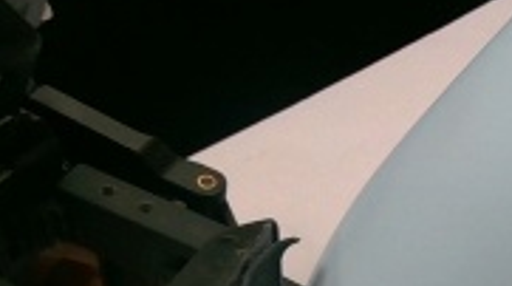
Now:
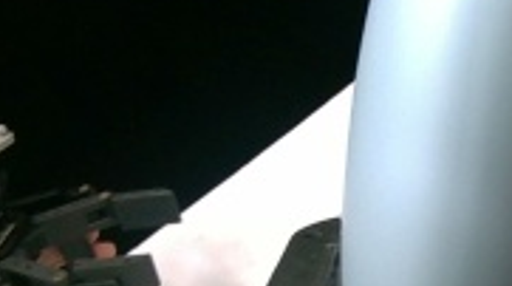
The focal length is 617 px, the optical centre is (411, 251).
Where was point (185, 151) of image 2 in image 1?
[222, 120]
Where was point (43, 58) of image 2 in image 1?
out of view
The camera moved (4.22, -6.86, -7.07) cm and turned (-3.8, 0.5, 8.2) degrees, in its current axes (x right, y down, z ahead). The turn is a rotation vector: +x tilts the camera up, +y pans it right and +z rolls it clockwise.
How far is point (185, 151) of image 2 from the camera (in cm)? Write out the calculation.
Match in image 1: (222, 120)
Lens distortion: small
Without the rotation = (222, 120) rotated by (3.8, -0.5, -8.2) degrees = (193, 106)
Shift in y = 106 − 151 = -45 px
Pixels from centre = 106 − 251 = -145 px
Depth = (focal length × move down − pixels from centre × move ahead) ÷ shift = (617 × (-6.86) − (-145) × (-7.07)) ÷ (-45) = (-4232.62 − 1025.15) ÷ (-45) = -5257.77 ÷ (-45) = 116.8 cm
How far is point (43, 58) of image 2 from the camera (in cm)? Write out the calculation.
Match in image 1: out of view, so can't triangulate
Depth ≈ 96.4 cm
